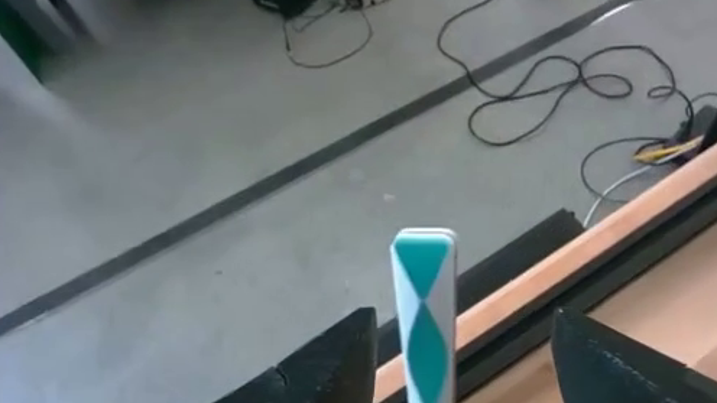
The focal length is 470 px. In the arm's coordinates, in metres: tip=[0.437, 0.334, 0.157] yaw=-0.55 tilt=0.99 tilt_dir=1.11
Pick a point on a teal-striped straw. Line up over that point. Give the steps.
Teal-striped straw: at (422, 344)
Spot straight below the gripper: (468, 336)
Gap right in the image: about -0.011 m
Gap up in the image: about -0.001 m
Image right, in the arm's axes = (cos(yaw), sin(yaw)) = (cos(-0.55), sin(-0.55)) = (0.853, -0.523)
Image up, in the arm's axes = (-sin(yaw), cos(yaw)) = (0.523, 0.853)
Move = gap right * image right + gap up * image up = -0.011 * (0.853, -0.523) + (-0.001) * (0.523, 0.853) = (-0.010, 0.005) m
New position = tip + move = (0.437, 0.334) + (-0.010, 0.005) = (0.427, 0.339) m
Distance to move = sqrt((-0.010)^2 + 0.005^2) = 0.011 m
Already lined up (within 0.02 m)? 0.011 < 0.02, so yes
